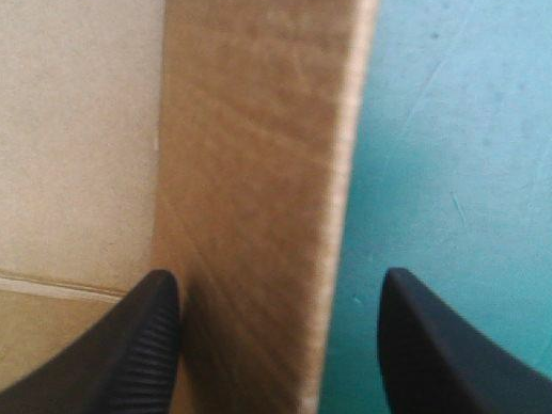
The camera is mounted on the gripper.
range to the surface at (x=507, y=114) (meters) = 0.166
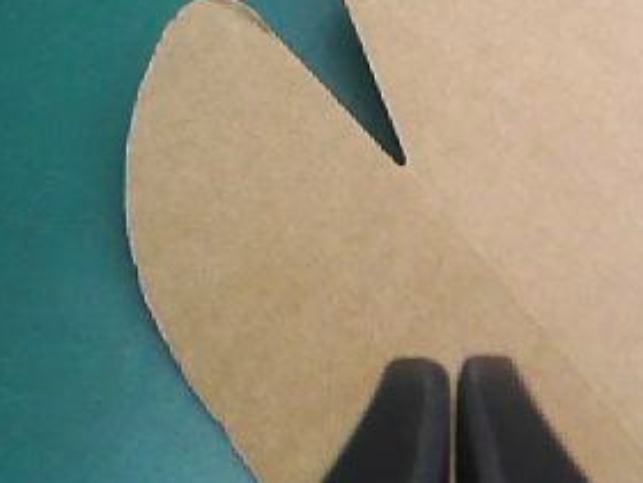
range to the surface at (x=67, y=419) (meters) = 0.381
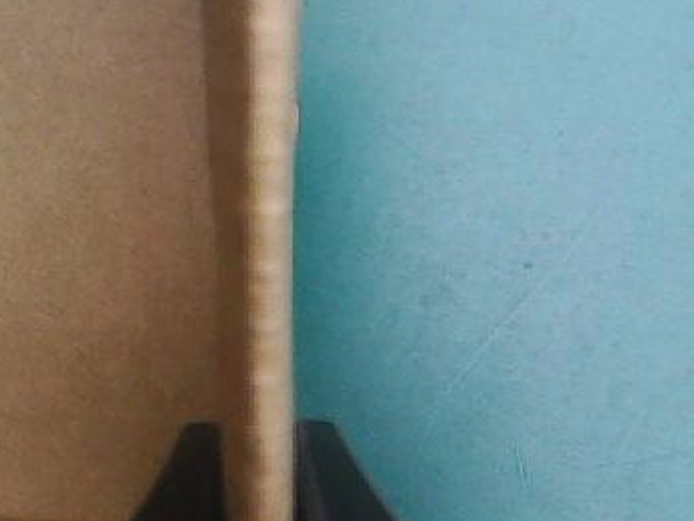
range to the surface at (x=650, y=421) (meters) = 0.284
